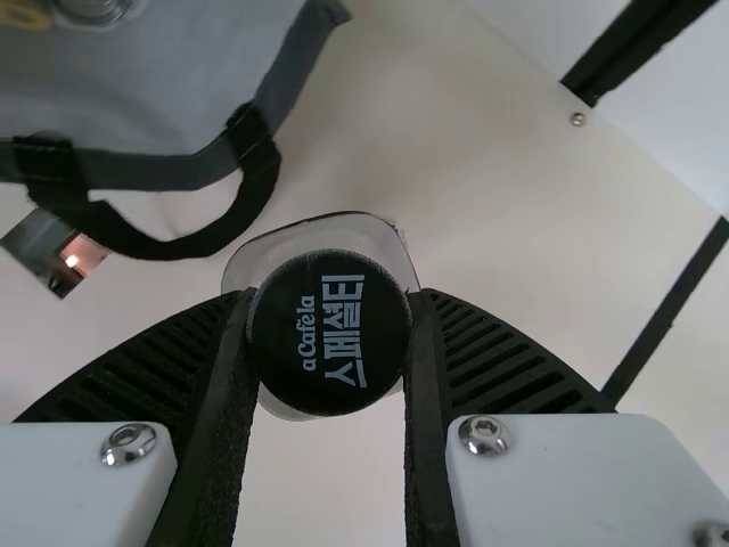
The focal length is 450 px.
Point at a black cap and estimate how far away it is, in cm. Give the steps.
Pixel: (330, 319)
Opposite edges: (317, 414), (339, 250)
Size in the image = sqrt((339 - 317)^2 + (414 - 250)^2) = 165 px
True size: about 3.7 cm
Distance from the camera = focal length * true size / size in the image = 450 * 3.7 / 165 = 10.1 cm
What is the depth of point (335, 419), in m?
0.353
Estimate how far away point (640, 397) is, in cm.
37.9
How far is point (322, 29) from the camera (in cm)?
21.6
